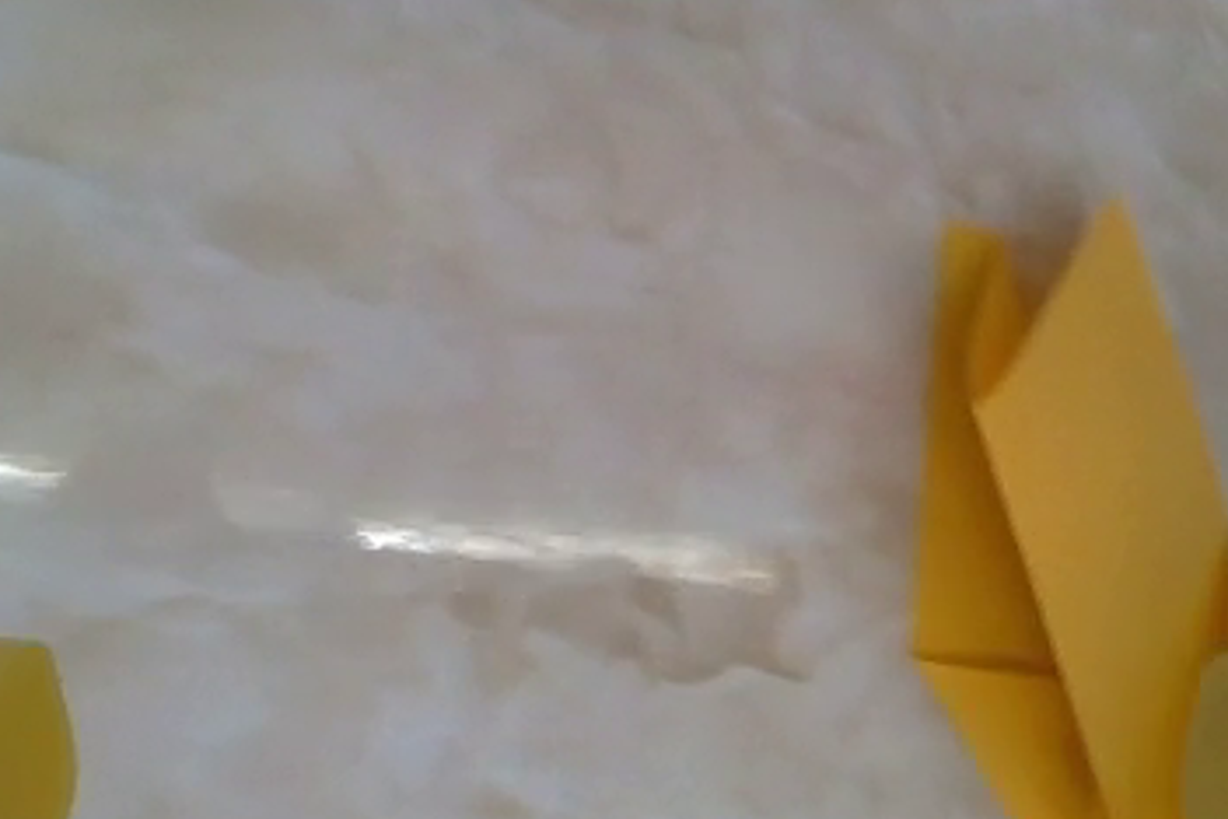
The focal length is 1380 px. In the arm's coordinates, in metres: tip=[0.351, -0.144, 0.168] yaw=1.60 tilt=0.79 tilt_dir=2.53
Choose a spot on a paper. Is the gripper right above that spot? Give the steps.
Paper: at (1079, 582)
Spot straight below the gripper: (148, 540)
Error right in the picture ≈ 0.177 m
Error up in the picture ≈ -0.013 m
Picture right, in the arm's axes = (cos(yaw), sin(yaw)) = (cos(1.60), sin(1.60)) = (-0.029, 1.000)
Picture up, in the arm's axes = (-sin(yaw), cos(yaw)) = (-1.000, -0.029)
Move = error right × picture right + error up × picture up = 0.177 × (-0.029, 1.000) + (-0.013) × (-1.000, -0.029) = (0.008, 0.177) m
Goal = tip + move = (0.351, -0.144) + (0.008, 0.177) = (0.359, 0.033) m
Distance to move = √(0.008² + 0.177²) = 0.177 m
Lined up (within 0.02 m)? 0.177 ≥ 0.02, so no
